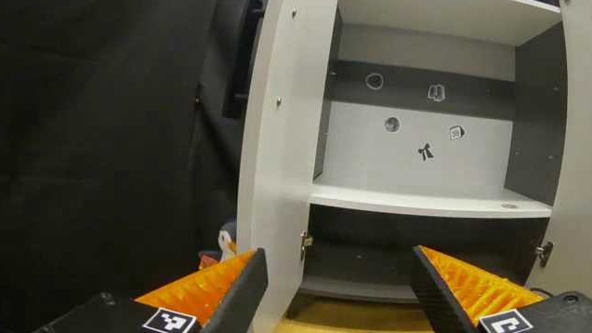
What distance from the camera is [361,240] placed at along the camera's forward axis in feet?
2.526

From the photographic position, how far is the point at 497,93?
630 millimetres

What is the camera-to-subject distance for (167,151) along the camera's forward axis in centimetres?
92.9

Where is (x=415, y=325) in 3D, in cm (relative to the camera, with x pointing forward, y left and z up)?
(51.2, -22.6, -39.6)

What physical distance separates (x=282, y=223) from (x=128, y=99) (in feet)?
2.202

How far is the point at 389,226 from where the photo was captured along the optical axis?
2.454 feet

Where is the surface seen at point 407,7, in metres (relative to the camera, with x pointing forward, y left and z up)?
(0.541, -0.241, 0.400)

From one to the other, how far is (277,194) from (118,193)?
0.668 metres

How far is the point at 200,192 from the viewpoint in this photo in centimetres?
106.7

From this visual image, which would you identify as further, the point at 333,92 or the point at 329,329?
the point at 333,92

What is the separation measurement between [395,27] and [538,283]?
30.96 inches

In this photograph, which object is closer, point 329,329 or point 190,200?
point 329,329

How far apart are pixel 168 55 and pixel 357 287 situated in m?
0.911

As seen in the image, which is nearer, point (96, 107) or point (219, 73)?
point (96, 107)

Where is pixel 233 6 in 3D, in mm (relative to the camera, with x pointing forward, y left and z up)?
(1016, 281, 703)

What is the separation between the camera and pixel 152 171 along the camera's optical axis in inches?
34.56

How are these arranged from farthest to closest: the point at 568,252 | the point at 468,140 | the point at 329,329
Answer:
the point at 468,140
the point at 329,329
the point at 568,252

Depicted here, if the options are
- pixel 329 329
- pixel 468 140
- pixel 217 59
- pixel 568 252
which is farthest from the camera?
pixel 217 59

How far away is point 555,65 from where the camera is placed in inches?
16.13

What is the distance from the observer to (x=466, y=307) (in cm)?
8.7

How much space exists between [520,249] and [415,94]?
521 millimetres

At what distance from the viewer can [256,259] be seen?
0.157 m

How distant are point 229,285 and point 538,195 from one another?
65.9 cm
